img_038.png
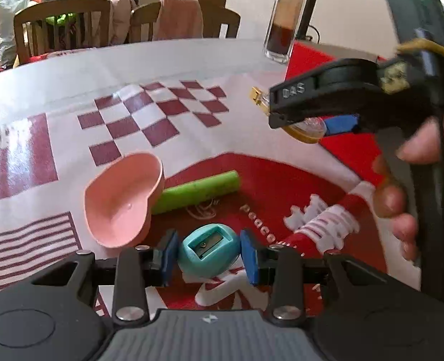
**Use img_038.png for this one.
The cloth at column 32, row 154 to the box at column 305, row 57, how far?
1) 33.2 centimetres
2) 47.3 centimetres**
1

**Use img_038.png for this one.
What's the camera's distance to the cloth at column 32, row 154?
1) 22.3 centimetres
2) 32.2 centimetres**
1

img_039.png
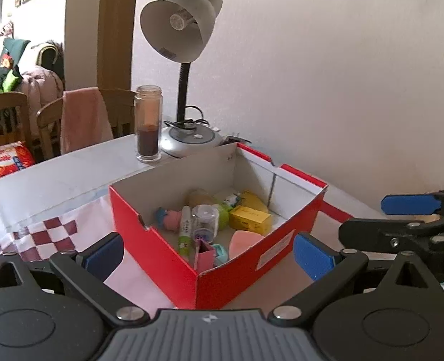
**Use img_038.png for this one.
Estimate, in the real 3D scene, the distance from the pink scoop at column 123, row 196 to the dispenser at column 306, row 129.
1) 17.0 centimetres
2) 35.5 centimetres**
1

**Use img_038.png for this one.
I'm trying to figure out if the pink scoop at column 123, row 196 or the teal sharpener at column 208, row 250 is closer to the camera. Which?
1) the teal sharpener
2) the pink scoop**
1

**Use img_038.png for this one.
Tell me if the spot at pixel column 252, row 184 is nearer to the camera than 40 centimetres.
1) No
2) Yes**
2

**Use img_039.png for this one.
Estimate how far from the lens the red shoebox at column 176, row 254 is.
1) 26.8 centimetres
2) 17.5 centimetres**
1

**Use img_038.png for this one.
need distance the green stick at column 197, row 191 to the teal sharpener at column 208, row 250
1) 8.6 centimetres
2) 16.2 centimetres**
1

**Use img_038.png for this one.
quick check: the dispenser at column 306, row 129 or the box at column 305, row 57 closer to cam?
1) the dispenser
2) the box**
1

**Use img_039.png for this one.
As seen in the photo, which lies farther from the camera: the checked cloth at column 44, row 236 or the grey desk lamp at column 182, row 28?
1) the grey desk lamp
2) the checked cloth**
1

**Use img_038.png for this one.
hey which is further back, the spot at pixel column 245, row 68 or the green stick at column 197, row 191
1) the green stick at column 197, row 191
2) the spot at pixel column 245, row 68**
2

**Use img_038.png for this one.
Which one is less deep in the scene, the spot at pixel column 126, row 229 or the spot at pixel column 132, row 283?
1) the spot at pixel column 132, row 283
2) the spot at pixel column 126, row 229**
1

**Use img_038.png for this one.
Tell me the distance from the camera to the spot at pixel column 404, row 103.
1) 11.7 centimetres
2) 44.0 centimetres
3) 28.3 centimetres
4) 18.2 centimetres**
1

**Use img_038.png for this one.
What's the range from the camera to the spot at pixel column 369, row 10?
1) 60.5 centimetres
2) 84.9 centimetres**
1

